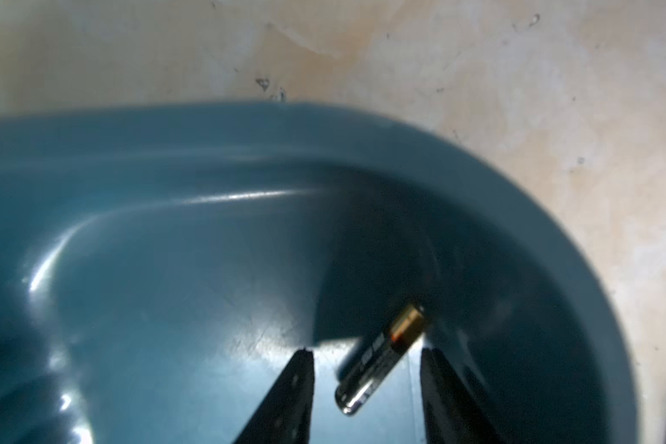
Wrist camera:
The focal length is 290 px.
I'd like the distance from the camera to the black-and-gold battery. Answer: approx. 10 centimeters
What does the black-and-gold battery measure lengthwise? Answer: approx. 5 centimeters
